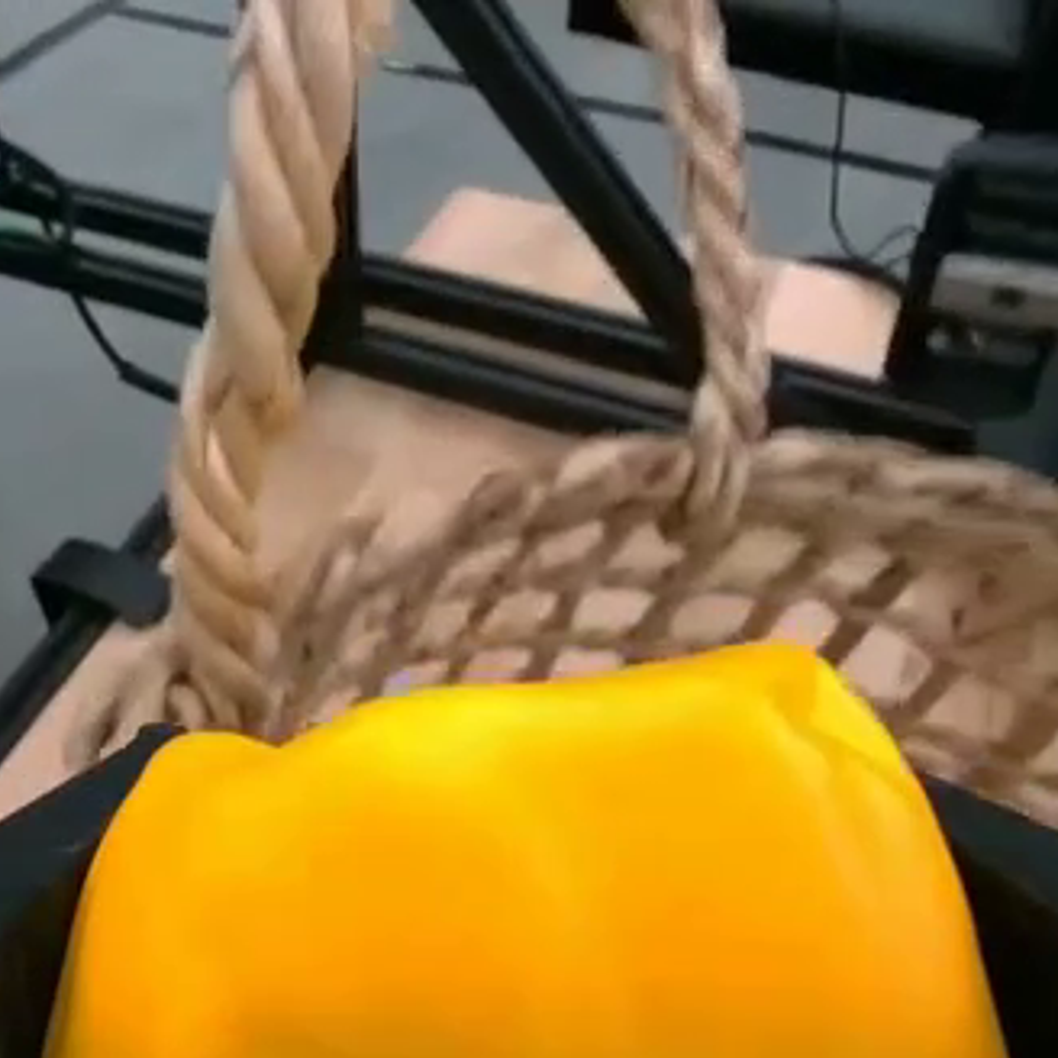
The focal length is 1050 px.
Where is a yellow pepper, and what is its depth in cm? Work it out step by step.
Position in the image: (533, 920)
Edges: (82, 903), (962, 903)
Size in the image = 962 - 82 = 880 px
Actual size ~ 6.2 cm
Depth = focal length * actual size / size in the image = 1050 * 6.2 / 880 = 7.4 cm
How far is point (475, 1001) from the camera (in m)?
0.07
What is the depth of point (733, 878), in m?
0.07
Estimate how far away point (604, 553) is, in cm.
22.2
